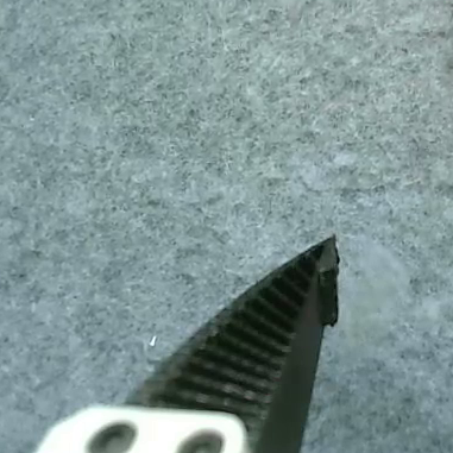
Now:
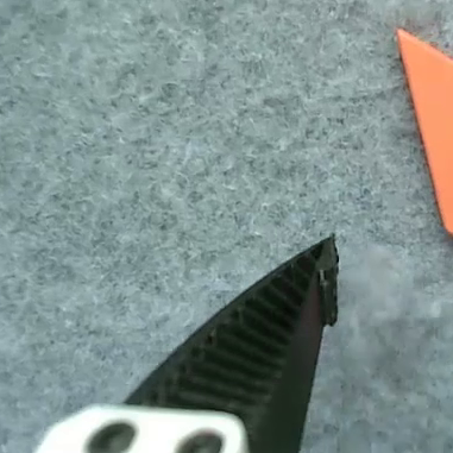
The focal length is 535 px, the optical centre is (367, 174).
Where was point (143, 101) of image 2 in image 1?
[251, 21]
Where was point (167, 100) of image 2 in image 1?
[270, 22]
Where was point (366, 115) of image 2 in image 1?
[426, 48]
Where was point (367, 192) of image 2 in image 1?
[417, 107]
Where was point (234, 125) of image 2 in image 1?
[318, 45]
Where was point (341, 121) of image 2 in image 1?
[405, 50]
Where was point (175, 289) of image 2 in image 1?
[234, 173]
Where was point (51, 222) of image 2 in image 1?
[149, 107]
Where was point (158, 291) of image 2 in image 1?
[219, 174]
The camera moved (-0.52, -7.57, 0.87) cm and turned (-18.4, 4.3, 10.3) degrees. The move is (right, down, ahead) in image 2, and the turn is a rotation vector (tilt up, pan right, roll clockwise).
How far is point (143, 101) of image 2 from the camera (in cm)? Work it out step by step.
Same point in image 1: (251, 21)
Lens distortion: small
Corrected for the turn = (251, 21) rotated by (18.4, -4.3, -10.3) degrees = (138, -164)
Shift in y = -164 − 101 = -265 px
Pixels from centre = -164 − 174 = -338 px
Depth = (focal length × move down − pixels from centre × move ahead) ÷ shift = (535 × (-7.57) − (-338) × 0.87) ÷ (-265) = (-4049.95 − (-294.06)) ÷ (-265) = -3755.89 ÷ (-265) = 14.2 cm
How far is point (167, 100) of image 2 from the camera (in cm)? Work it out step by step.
Same point in image 1: (270, 22)
Lens distortion: small
Corrected for the turn = (270, 22) rotated by (18.4, -4.3, -10.3) degrees = (161, -166)
Shift in y = -166 − 100 = -266 px
Pixels from centre = -166 − 174 = -340 px
Depth = (focal length × move down − pixels from centre × move ahead) ÷ shift = (535 × (-7.57) − (-340) × 0.87) ÷ (-266) = (-4049.95 − (-295.8)) ÷ (-266) = -3754.15 ÷ (-266) = 14.1 cm
